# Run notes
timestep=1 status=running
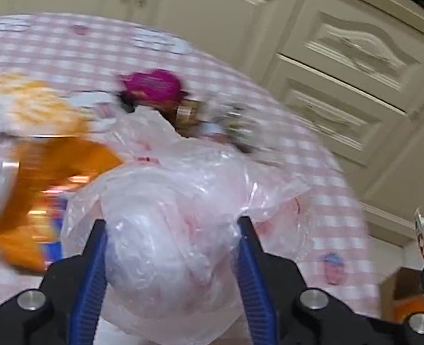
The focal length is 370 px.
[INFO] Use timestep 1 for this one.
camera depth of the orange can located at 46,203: 9 in
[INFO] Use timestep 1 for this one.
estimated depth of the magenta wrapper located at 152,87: 12 in
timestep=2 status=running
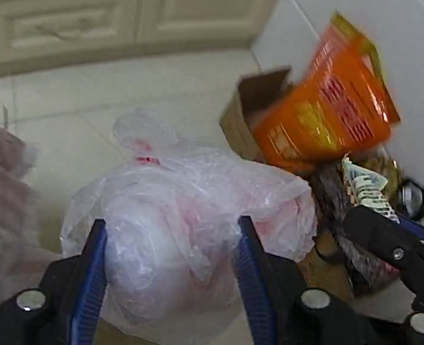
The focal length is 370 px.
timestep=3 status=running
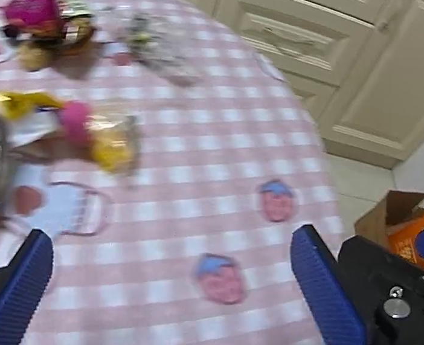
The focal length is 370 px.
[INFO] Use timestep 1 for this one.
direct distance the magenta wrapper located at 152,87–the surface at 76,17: 9 in
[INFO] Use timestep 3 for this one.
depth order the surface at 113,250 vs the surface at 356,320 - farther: the surface at 113,250
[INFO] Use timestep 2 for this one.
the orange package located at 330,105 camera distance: 31 in
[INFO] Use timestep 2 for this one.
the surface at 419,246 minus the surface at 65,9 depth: -26 in
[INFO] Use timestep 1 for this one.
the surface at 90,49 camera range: 16 in
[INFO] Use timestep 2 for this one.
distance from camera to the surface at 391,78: 28 in
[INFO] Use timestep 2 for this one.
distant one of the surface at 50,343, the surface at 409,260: the surface at 409,260
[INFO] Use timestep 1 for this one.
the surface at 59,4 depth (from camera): 36 in
